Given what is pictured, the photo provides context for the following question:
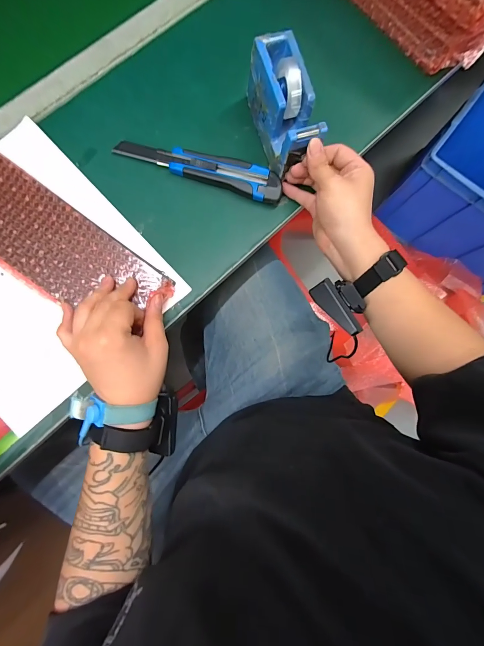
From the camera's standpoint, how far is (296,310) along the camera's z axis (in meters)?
0.486

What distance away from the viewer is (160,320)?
334 millimetres

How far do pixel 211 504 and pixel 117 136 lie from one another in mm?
435

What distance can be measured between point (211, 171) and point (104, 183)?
0.437 feet

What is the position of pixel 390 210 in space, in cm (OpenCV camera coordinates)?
(53.4, -40.7, 110.0)

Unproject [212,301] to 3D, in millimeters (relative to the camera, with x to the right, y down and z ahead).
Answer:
(-49, -36, 509)

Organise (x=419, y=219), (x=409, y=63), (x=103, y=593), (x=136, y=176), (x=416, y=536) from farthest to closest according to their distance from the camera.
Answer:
1. (x=419, y=219)
2. (x=409, y=63)
3. (x=136, y=176)
4. (x=103, y=593)
5. (x=416, y=536)

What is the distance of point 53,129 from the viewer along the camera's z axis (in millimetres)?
385

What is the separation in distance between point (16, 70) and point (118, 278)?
606 millimetres

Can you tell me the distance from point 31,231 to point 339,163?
35.9 centimetres

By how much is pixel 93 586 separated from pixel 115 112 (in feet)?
1.759

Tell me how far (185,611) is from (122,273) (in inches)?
11.85

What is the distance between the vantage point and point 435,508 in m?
0.164

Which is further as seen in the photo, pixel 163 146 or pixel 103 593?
pixel 163 146

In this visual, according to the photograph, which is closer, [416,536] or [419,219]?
[416,536]

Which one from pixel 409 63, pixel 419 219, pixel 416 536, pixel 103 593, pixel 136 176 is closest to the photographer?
pixel 416 536

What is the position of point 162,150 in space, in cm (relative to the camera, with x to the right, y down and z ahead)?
(-10.1, -22.0, 38.9)

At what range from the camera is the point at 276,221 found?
1.290 ft

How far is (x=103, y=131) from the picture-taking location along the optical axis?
1.276 ft

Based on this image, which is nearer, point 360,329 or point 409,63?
point 360,329

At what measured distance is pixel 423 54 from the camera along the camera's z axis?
426mm

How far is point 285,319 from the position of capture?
1.546 ft

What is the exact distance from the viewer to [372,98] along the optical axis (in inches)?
18.99
